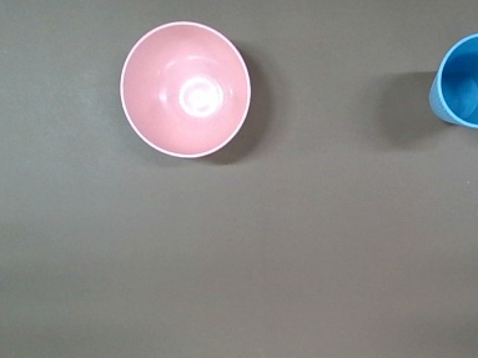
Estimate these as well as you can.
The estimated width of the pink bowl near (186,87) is 134 millimetres.
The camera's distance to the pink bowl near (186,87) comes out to 534 millimetres.
